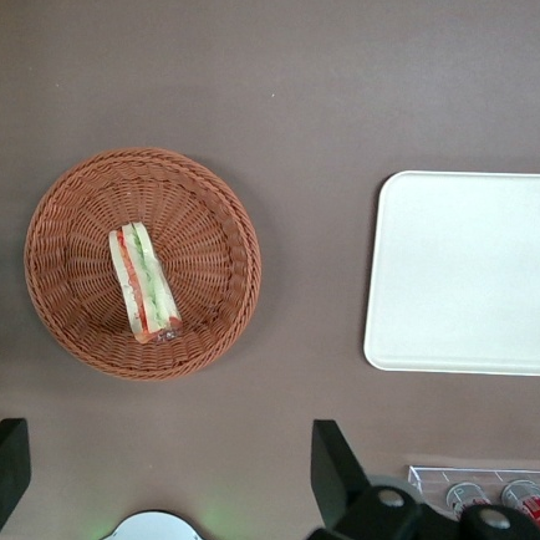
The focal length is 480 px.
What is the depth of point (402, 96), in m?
0.577
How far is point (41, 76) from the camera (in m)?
0.596
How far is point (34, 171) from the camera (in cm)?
62.5
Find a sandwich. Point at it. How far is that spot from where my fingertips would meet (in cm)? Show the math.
Where the fingertips would meet: at (174, 427), depth ≈ 16.3 cm
Sandwich: at (154, 321), depth ≈ 53.8 cm
Ahead = object depth - fingertip depth = 53.8 - 16.3 = 37.5 cm
Right of the fingertips ≈ -4.9 cm
Down from the fingertips ≈ 0.2 cm
Distance = √(ahead² + right² + down²) = √(37.5² + (-4.9)² + 0.2²) = 37.8 cm
